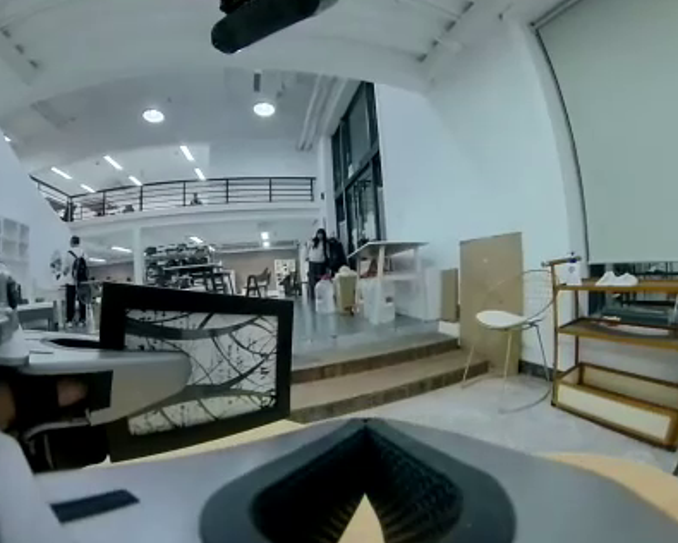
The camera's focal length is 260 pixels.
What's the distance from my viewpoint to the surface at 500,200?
about 66.4 in
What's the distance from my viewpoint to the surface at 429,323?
about 90.9 in
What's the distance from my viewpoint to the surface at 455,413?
about 47.5 in
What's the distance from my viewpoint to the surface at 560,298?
about 47.8 in
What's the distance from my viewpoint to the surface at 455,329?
about 82.4 in
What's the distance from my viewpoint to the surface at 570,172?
about 47.5 in
